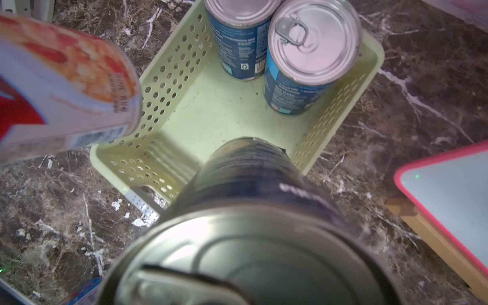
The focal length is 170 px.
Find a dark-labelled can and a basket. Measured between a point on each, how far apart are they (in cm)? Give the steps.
Dark-labelled can: at (314, 36), depth: about 16.4 cm
Basket: at (202, 108), depth: about 27.7 cm
Difference across the image: about 13.9 cm
Depth difference = 27.7 - 16.4 = 11.3 cm
Straight-line distance = sqrt(difference across the image^2 + depth difference^2) = sqrt(13.9^2 + 11.3^2) = 17.9 cm
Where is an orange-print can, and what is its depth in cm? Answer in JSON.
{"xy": [72, 94], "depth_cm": 7.9}
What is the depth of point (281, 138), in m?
0.270
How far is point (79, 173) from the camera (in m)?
0.287
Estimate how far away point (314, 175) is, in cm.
26.5
